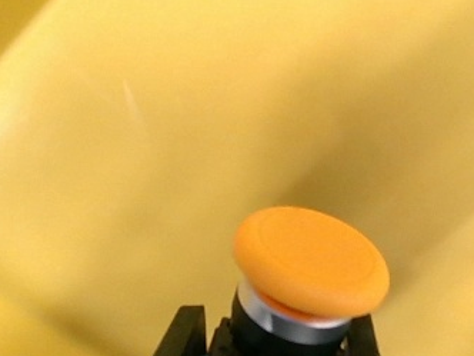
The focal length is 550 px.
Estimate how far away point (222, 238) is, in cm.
18.7
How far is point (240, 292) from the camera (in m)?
0.126
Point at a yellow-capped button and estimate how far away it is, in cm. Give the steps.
Position in the image: (304, 260)
Edges: (236, 237), (387, 287)
Span in the image = √((387 - 236)² + (287 - 237)²) = 159 px
Physical span ≈ 3.6 cm
Distance = focal length × physical span / span in the image = 550 × 3.6 / 159 = 12.5 cm
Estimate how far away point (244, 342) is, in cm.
12.4
